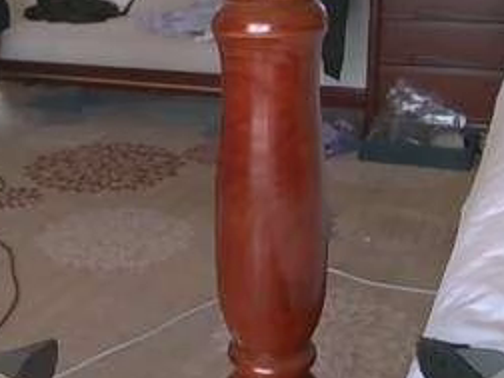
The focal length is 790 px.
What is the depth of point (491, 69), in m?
2.988
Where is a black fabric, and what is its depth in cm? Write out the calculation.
Position in the image: (55, 5)
Edge pixels: (31, 7), (117, 7)
Size in pixels = 117 - 31 = 86 px
Actual size ≈ 43.0 cm
Distance = focal length · actual size / size in pixels = 790 · 43.0 / 86 = 395.0 cm
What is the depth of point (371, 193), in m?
2.635
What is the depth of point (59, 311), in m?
1.894
